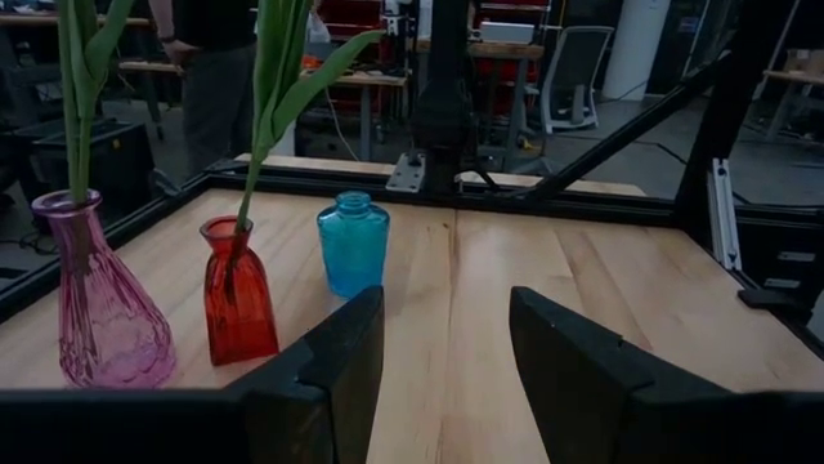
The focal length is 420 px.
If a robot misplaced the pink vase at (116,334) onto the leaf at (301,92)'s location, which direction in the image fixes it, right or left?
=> left
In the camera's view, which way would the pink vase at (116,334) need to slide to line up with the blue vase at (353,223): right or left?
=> right
